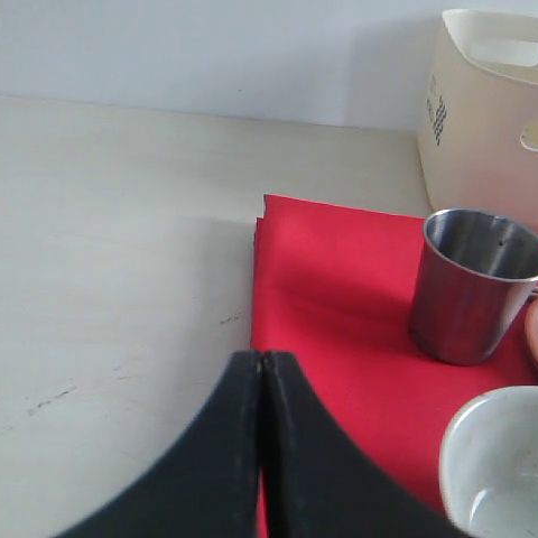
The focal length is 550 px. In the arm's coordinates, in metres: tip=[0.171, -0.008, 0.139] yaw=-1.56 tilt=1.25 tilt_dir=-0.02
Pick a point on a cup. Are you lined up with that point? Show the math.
Cup: at (475, 286)
Where the gripper would land if lowered vertically: below the image
Error right in the image ≈ 0.129 m
Error up in the image ≈ 0.158 m
Image right, in the arm's axes = (cos(yaw), sin(yaw)) = (cos(-1.56), sin(-1.56)) = (0.011, -1.000)
Image up, in the arm's axes = (-sin(yaw), cos(yaw)) = (1.000, 0.011)
Move = error right × image right + error up × image up = 0.129 × (0.011, -1.000) + 0.158 × (1.000, 0.011) = (0.159, -0.127) m
Goal = tip + move = (0.171, -0.008) + (0.159, -0.127) = (0.330, -0.135) m
Distance to move = √(0.159² + (-0.127)²) = 0.203 m
Lined up (within 0.02 m)? 0.203 ≥ 0.02, so no
